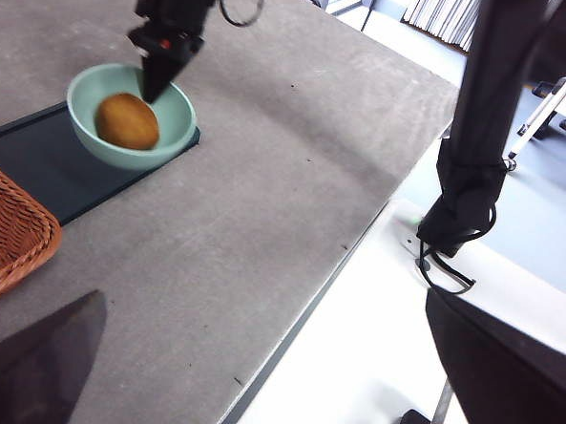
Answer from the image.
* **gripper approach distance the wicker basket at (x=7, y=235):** 10.6 inches.
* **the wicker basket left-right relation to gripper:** Left.
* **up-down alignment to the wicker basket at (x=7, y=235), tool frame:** Down 4.3 inches.
